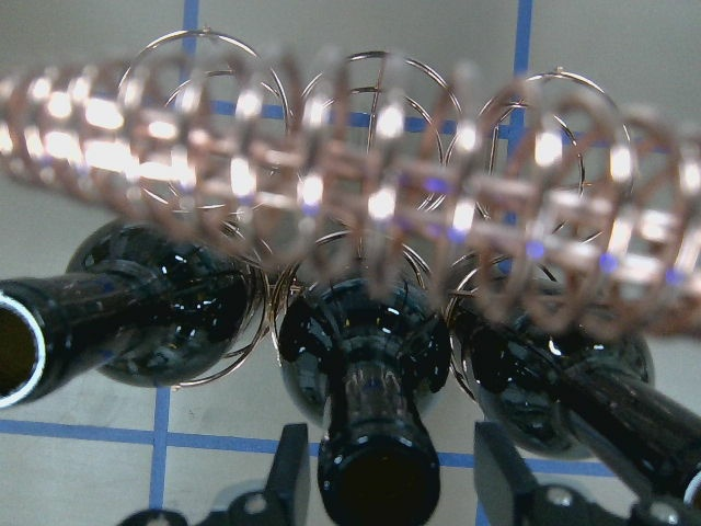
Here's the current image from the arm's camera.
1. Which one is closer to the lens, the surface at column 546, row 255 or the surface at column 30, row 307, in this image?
surface at column 30, row 307
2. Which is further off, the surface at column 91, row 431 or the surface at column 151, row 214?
surface at column 91, row 431
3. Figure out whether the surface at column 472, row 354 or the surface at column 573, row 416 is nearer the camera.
surface at column 573, row 416
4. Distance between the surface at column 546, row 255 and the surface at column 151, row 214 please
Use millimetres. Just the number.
167
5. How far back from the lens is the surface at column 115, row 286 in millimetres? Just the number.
149
